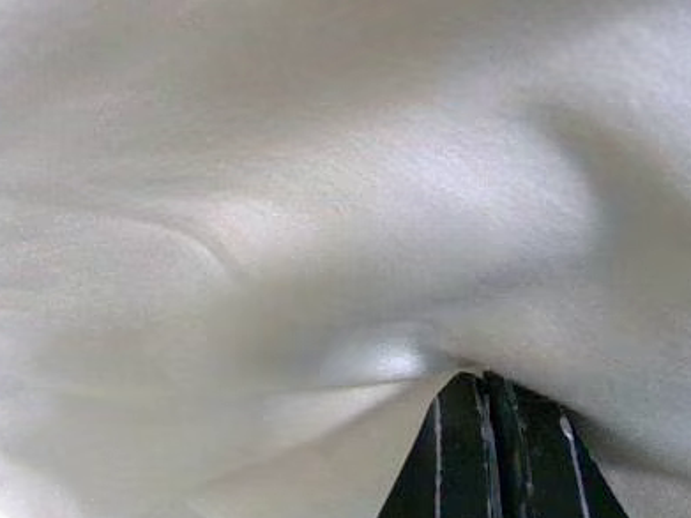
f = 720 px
**Question:** What depth would a depth sensor at the camera report for point (x=283, y=205) (centimeters)?
**Answer:** About 9.0 centimeters from the camera.

**Question:** Tell me which of point (x=372, y=345) and point (x=520, y=504) is more distant from the lens.
**Answer:** Point (x=372, y=345) is farther.

**Question:** checking depth order, point (x=370, y=402) or point (x=327, y=145) nearer the camera?
**Answer:** The nearer one is point (x=327, y=145).

